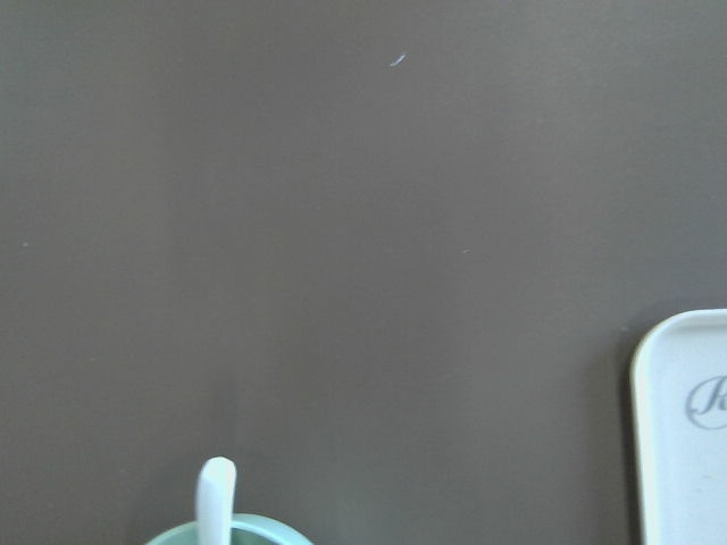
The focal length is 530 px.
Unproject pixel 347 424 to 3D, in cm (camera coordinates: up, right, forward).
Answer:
(-9.1, -1.1, 31.1)

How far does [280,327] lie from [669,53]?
275 millimetres

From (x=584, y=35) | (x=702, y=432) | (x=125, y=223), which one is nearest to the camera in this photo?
(x=702, y=432)

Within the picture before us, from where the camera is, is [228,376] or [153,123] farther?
[153,123]

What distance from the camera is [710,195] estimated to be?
0.286m

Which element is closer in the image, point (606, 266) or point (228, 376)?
point (606, 266)

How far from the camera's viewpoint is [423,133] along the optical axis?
0.317m

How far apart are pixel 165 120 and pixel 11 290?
0.158 m

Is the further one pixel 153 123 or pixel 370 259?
pixel 153 123

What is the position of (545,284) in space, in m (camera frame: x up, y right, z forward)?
(-0.008, 0.102, 0.297)

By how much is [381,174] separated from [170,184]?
0.139 meters

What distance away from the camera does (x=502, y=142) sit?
1.009 feet

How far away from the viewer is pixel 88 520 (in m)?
0.336

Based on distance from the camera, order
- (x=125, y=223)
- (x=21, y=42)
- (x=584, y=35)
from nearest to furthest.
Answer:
(x=584, y=35) < (x=125, y=223) < (x=21, y=42)

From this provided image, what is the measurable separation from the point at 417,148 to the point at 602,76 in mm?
112

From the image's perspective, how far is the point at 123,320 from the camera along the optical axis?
0.343 metres

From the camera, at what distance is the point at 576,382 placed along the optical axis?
0.953 feet

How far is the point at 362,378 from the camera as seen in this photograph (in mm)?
311

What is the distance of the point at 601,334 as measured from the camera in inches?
11.42

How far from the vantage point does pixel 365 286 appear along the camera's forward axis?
1.035 ft

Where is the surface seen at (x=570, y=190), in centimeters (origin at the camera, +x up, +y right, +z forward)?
(4.6, 11.7, 29.9)

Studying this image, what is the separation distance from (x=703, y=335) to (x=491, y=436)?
0.125 meters

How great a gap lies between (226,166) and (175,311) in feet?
0.325
